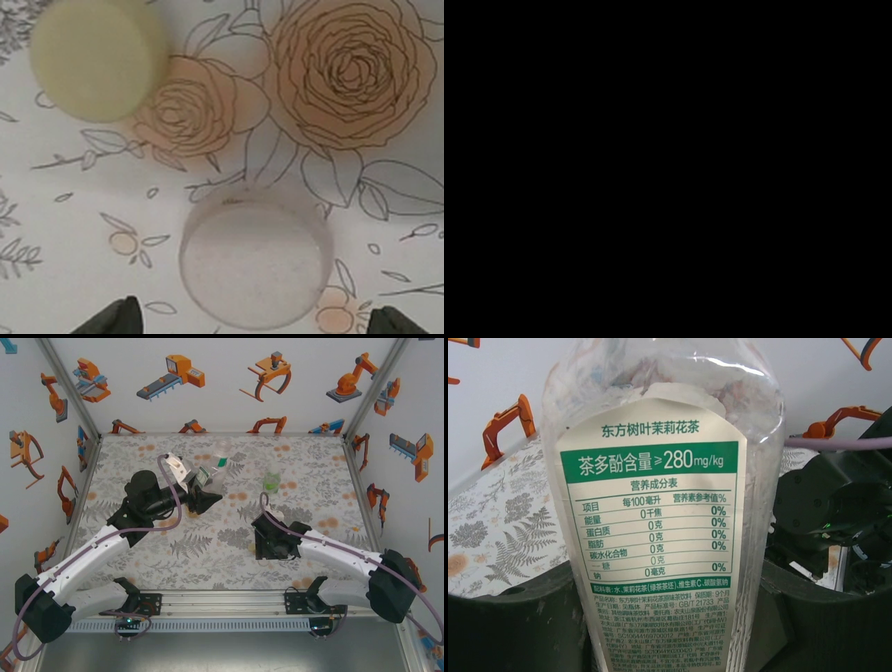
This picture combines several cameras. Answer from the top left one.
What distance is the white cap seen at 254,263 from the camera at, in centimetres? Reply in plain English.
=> In camera coordinates, the white cap seen at 254,263 has a depth of 17 centimetres.
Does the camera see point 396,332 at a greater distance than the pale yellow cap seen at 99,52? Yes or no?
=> no
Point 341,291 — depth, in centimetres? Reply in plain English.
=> Relative to the camera, point 341,291 sits at a depth of 18 centimetres.
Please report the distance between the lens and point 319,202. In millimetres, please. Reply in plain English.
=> Measured from the camera, point 319,202 is 169 millimetres away.
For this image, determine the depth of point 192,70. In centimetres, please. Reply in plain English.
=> Looking through the camera, point 192,70 is about 16 centimetres away.
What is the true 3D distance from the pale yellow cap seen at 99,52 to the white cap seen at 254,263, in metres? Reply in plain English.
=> Taking depth into account, the pale yellow cap seen at 99,52 and the white cap seen at 254,263 are 0.06 metres apart.
